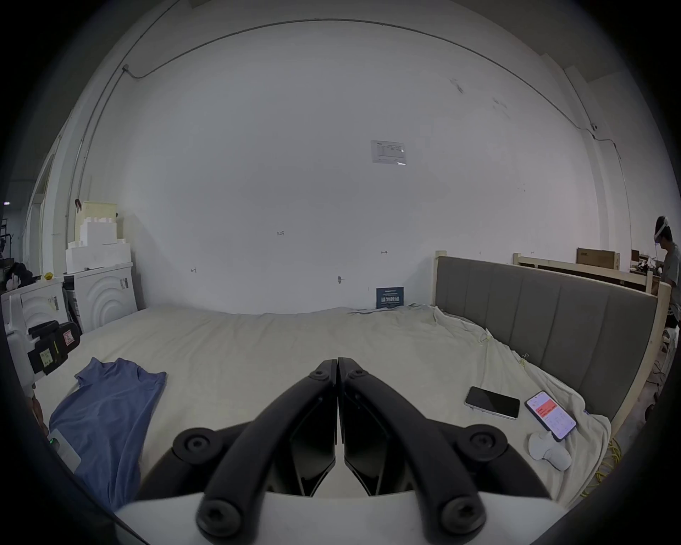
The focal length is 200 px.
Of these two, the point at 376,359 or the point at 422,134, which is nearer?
the point at 376,359

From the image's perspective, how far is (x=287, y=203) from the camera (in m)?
1.114

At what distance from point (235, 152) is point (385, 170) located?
0.973 meters

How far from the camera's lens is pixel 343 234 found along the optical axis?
1.159 meters

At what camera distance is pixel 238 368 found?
546mm

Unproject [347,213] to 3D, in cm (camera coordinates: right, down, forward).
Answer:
(3.8, -34.7, 114.5)

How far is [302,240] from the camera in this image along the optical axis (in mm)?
1148

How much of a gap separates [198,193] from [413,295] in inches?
61.80

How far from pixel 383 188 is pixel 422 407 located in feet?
3.694

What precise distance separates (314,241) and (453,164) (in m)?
1.097

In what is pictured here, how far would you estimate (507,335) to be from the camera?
0.523 meters

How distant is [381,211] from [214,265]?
1099mm

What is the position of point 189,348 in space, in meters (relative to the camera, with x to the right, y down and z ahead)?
(-0.599, 0.298, 0.616)

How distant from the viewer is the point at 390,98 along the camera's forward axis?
1.040 metres

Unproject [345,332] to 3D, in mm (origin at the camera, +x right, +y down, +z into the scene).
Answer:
(19, 255, 840)

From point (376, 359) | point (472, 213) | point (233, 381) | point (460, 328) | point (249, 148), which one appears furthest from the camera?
point (472, 213)

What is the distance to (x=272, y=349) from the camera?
2.254 ft

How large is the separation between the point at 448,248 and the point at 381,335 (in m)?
0.807

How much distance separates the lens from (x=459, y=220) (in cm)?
118.4

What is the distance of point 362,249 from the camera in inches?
46.37

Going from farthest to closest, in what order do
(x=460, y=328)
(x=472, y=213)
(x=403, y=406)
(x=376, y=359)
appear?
(x=472, y=213) > (x=460, y=328) > (x=376, y=359) > (x=403, y=406)

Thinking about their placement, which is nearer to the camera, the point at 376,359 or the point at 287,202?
the point at 376,359

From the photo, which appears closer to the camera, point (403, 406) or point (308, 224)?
point (403, 406)
